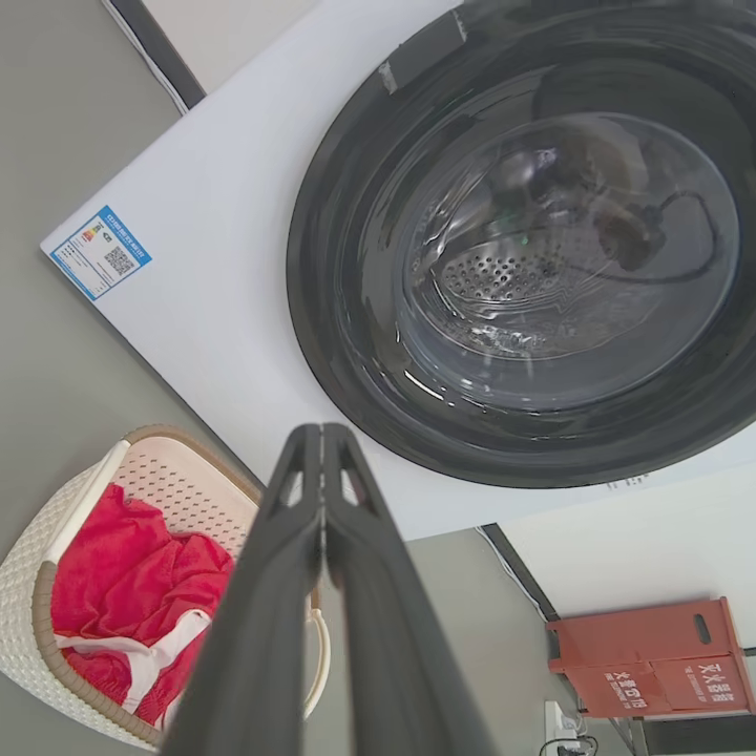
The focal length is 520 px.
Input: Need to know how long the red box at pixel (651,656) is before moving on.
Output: Around 47.7 centimeters.
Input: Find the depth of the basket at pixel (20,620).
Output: Around 35.5 centimeters.
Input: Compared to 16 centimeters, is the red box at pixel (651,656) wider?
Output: Yes.
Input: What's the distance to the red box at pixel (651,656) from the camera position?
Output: Around 135.7 centimeters.
